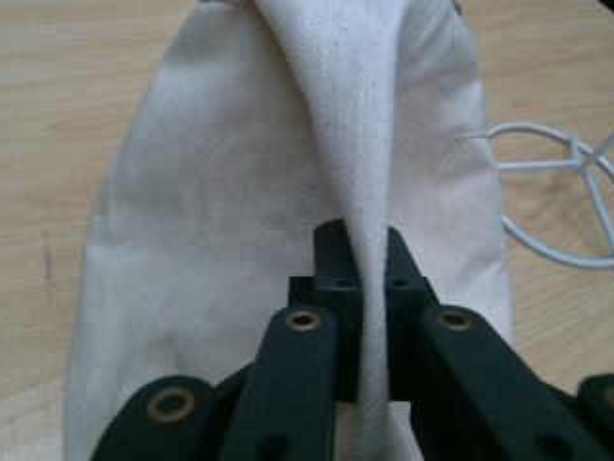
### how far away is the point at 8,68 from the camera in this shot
0.283 metres or so.

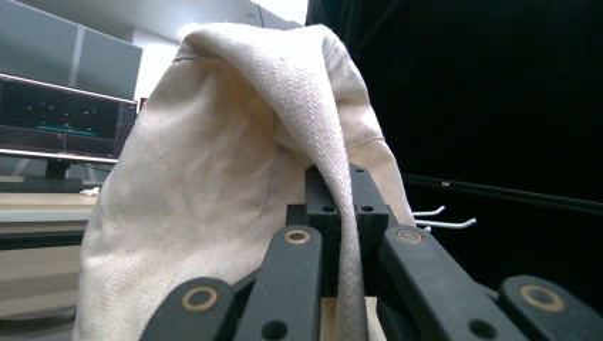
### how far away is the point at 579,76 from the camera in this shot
0.950 metres or so.

